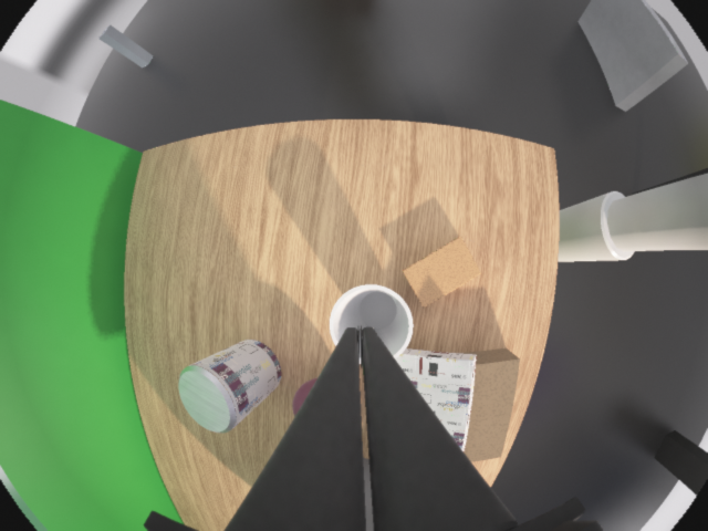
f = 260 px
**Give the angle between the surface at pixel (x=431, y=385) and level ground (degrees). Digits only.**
25

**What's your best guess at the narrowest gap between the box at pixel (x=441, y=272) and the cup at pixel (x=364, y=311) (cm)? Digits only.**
1.7

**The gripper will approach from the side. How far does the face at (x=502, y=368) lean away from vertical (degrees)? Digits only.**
90

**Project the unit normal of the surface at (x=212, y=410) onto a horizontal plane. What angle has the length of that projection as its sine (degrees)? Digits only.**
0

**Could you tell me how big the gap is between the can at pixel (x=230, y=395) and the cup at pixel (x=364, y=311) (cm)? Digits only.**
10.3

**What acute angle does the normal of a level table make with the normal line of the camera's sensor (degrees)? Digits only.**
10

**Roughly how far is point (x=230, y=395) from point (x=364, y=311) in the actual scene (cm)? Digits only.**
15.9

